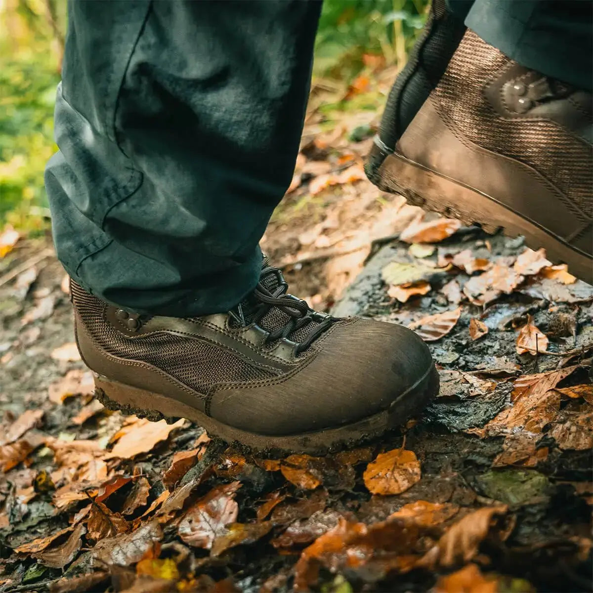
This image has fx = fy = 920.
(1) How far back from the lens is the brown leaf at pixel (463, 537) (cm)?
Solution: 59.1 cm
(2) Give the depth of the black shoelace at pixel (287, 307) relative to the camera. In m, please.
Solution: 0.788 m
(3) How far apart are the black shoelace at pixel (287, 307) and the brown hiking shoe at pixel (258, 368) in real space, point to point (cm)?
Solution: 6.0 cm
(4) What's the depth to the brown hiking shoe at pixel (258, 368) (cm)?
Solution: 76.5 cm
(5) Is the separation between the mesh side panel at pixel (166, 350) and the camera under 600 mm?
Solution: no
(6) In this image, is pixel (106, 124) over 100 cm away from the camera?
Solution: no
